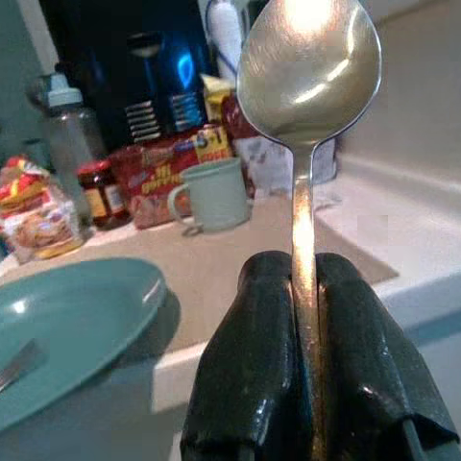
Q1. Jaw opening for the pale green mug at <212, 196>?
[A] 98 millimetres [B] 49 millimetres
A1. [A] 98 millimetres

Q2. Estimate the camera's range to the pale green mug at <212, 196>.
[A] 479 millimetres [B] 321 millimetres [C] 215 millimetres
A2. [A] 479 millimetres

